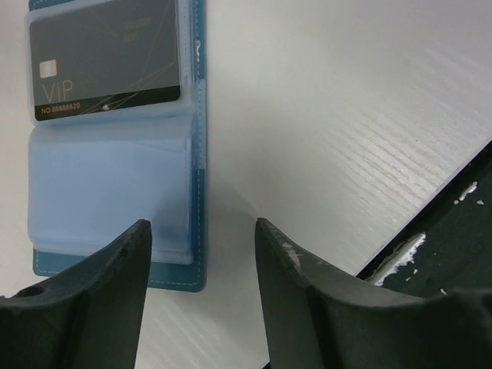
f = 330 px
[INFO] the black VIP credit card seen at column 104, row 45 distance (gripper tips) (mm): 102
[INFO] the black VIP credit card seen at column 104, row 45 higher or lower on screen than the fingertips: higher
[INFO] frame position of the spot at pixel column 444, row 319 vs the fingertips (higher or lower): lower
